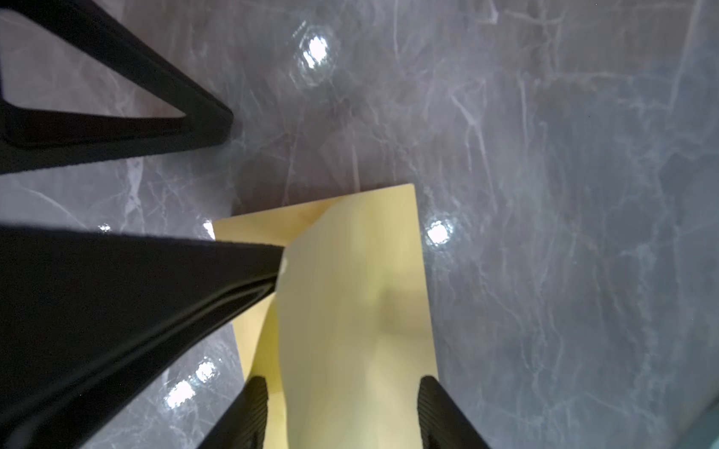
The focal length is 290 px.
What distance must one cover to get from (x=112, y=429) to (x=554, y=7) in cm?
25.7

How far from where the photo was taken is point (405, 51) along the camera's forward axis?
0.363 ft

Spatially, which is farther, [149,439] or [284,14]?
[149,439]

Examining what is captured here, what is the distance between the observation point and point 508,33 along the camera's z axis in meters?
0.109

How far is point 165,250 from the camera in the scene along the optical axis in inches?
1.82

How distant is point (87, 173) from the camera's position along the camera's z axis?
0.394ft

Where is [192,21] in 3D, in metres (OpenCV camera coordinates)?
(-0.067, -0.075, 0.111)

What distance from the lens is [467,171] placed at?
4.52 inches

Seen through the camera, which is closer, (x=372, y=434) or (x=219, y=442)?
(x=219, y=442)

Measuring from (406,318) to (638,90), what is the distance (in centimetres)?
11.5

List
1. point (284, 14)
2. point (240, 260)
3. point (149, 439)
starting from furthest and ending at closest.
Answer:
point (149, 439), point (284, 14), point (240, 260)

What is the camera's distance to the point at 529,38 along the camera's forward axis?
0.357 ft

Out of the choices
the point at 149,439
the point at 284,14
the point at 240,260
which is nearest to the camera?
the point at 240,260

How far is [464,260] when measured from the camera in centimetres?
11.9

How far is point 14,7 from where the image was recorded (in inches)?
2.30

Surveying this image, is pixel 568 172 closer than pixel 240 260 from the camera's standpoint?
No

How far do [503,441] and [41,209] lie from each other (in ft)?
0.751

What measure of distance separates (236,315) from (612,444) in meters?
0.161

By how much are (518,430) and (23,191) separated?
0.795 ft

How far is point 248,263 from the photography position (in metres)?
0.065

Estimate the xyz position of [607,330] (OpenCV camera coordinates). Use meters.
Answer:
(0.099, 0.040, 0.121)

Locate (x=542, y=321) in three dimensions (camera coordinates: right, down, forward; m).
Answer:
(0.074, 0.037, 0.121)

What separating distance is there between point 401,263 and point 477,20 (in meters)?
0.088
